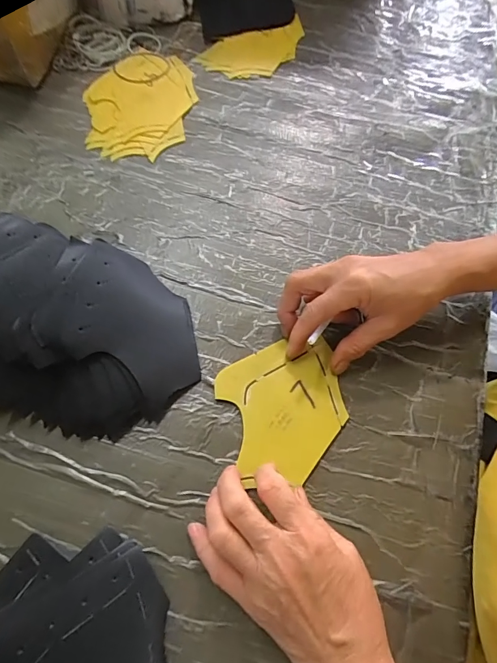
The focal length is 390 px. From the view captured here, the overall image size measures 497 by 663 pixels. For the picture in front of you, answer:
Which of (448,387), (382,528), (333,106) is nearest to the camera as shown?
(382,528)

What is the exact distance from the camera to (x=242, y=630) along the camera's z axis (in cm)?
26.3

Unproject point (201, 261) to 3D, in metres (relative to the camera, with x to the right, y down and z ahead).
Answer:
(-0.045, -0.067, 0.377)

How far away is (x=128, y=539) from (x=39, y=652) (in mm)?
76

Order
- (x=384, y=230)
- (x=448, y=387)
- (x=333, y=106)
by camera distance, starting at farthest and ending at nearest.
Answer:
(x=333, y=106) > (x=384, y=230) > (x=448, y=387)

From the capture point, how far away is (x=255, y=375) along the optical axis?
1.087 feet

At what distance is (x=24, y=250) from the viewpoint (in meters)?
0.329

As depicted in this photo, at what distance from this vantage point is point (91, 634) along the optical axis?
0.817 feet

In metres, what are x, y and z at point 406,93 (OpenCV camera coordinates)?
(0.189, -0.285, 0.472)

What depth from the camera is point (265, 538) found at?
0.796 ft

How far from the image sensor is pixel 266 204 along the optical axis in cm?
40.4

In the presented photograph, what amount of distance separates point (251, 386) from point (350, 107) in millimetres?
357

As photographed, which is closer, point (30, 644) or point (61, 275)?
point (30, 644)

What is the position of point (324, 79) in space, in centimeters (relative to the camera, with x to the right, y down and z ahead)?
(9.1, -30.5, 47.5)

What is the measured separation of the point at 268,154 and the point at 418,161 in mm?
166

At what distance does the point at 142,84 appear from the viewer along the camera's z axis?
1.474 feet

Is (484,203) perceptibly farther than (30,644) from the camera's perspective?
Yes

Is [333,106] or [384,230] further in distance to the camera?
[333,106]

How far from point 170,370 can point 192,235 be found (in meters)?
0.142

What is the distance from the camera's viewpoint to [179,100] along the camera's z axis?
0.442 m

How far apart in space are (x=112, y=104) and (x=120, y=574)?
454 mm

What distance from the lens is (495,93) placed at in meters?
0.475

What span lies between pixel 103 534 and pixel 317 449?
169mm
